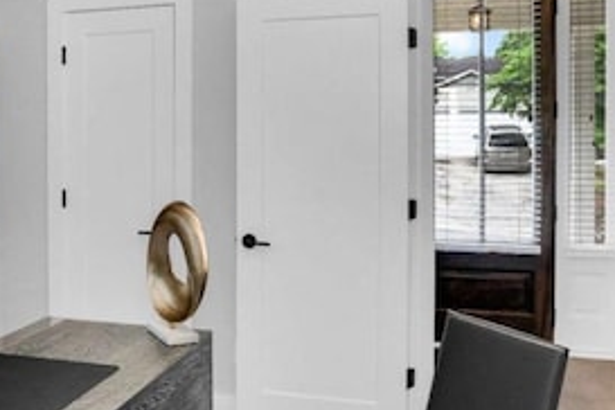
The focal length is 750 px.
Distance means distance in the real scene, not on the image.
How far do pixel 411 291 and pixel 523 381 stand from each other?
153 centimetres

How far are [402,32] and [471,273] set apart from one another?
2.27 metres

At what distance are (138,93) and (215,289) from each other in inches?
42.7

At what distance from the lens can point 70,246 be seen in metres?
3.95

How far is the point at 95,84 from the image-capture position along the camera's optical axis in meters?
3.85

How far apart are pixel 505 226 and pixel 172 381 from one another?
12.3ft

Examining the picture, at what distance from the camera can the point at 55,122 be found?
3.90 m

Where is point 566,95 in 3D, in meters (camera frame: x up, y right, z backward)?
(0.73, 1.65, -5.16)

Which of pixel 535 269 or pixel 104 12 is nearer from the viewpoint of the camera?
pixel 104 12

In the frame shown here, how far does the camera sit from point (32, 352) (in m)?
2.09

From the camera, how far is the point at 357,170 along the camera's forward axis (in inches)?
137

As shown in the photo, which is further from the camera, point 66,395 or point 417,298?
point 417,298

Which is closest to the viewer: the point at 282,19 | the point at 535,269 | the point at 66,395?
the point at 66,395

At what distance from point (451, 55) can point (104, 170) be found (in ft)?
8.73

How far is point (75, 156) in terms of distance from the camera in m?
3.91

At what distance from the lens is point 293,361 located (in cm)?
362

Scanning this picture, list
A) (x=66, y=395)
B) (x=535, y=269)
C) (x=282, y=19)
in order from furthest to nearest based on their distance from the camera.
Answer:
(x=535, y=269) → (x=282, y=19) → (x=66, y=395)

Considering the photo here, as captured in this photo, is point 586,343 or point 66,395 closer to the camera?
point 66,395

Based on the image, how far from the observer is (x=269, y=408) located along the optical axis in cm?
365

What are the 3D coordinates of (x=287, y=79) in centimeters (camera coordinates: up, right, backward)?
(59, -10, -350)

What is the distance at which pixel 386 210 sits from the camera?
3464mm

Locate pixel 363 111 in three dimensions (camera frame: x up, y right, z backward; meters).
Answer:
(0.43, 0.24, -3.45)

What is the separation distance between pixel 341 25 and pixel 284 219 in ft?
3.05
